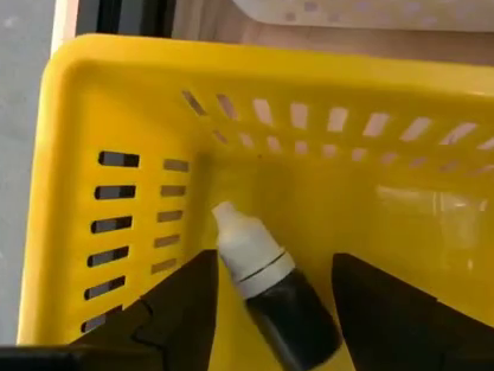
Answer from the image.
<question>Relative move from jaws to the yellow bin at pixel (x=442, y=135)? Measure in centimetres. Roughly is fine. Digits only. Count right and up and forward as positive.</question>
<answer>3, 4, -3</answer>
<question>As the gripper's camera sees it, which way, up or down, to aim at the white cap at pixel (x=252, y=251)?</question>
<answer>up</answer>
